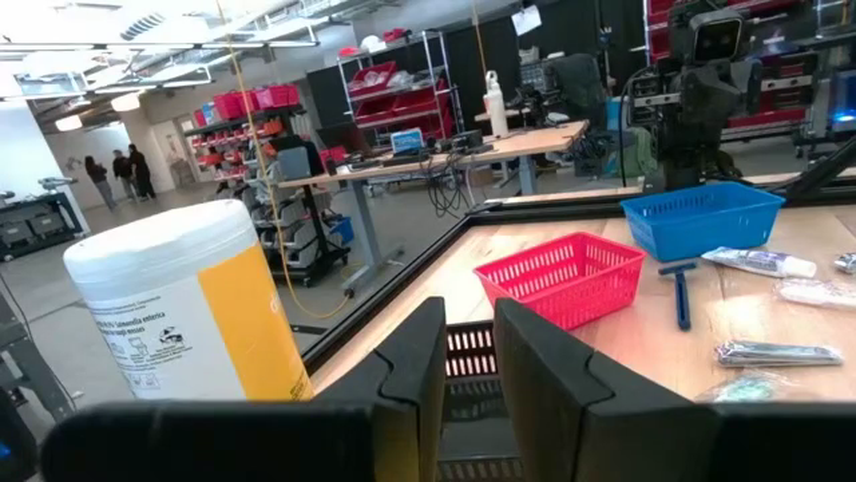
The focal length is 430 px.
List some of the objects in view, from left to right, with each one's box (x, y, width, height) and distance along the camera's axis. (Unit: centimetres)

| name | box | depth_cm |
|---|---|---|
| red plastic basket | [214, 91, 45, 29] | 278.2 |
| red plastic basket | [255, 84, 45, 26] | 273.7 |
| blue plastic basket | [330, 217, 24, 28] | 341.8 |
| red plastic basket | [354, 98, 42, 27] | 462.6 |
| clear plastic packet | [388, 71, 25, 16] | 440.8 |
| red plastic basket | [393, 79, 56, 37] | 448.3 |
| red plastic basket | [401, 110, 54, 29] | 446.9 |
| black plastic basket | [437, 321, 87, 161] | 32.2 |
| red plastic basket | [475, 233, 171, 98] | 52.9 |
| clear plastic packet | [696, 371, 104, 32] | 30.2 |
| white toothpaste tube | [702, 248, 115, 30] | 44.0 |
| clear plastic packet | [714, 340, 130, 27] | 34.0 |
| clear plastic packet | [776, 278, 80, 31] | 39.6 |

